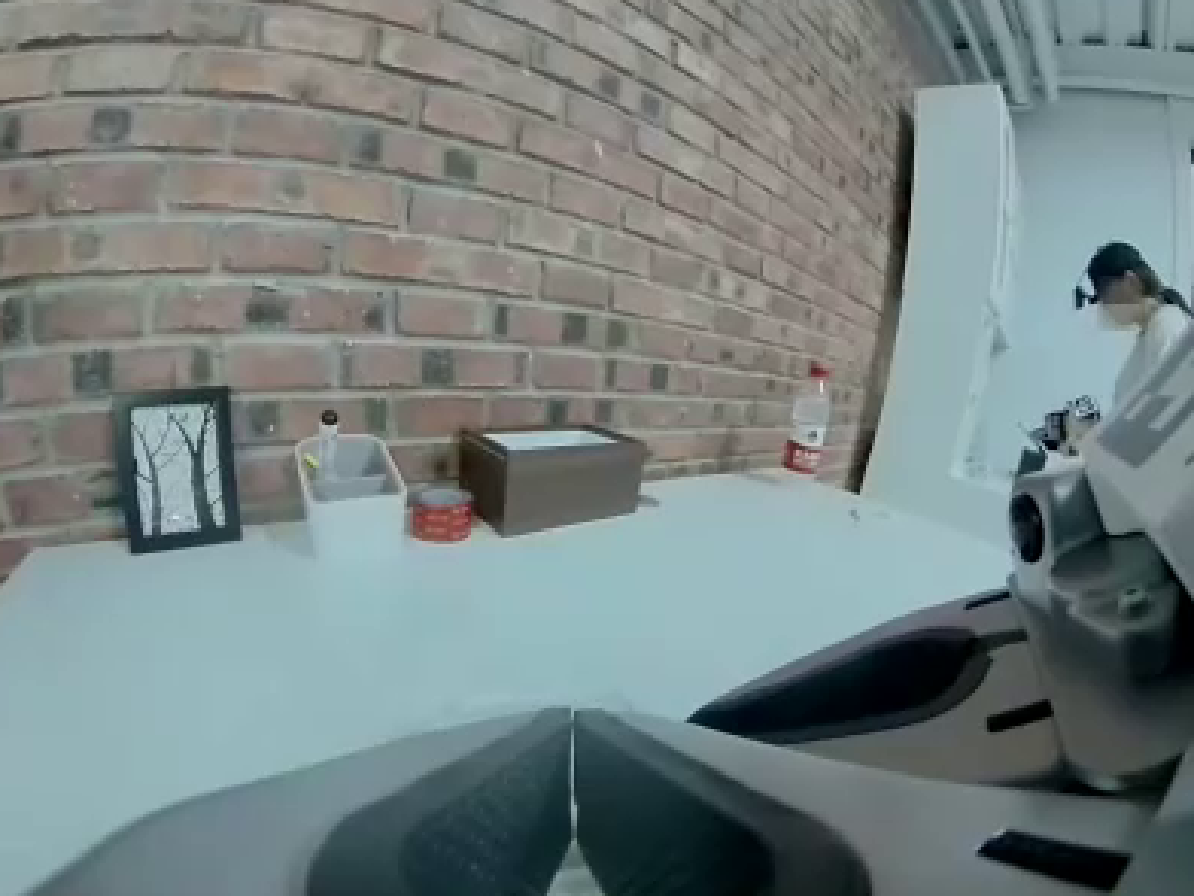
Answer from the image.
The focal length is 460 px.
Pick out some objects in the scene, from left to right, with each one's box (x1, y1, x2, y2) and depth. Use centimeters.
black picture frame: [112, 389, 243, 553], 35.1 cm
white plastic container: [295, 434, 407, 562], 38.5 cm
brown tissue box: [459, 428, 647, 535], 47.7 cm
plastic bottle: [784, 364, 832, 474], 74.7 cm

